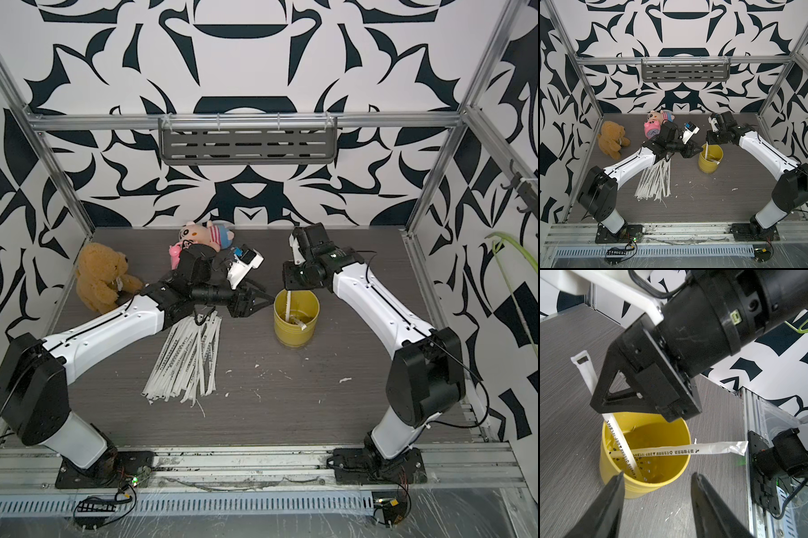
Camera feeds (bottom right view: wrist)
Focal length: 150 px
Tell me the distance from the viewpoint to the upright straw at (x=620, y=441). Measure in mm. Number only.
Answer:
174
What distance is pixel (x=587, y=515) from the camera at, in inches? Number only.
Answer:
2.5
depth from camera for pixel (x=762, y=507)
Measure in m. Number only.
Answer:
0.395
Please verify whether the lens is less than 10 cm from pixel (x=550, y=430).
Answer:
No
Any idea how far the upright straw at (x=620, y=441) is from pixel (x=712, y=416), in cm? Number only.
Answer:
37.8
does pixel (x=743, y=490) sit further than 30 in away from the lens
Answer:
No
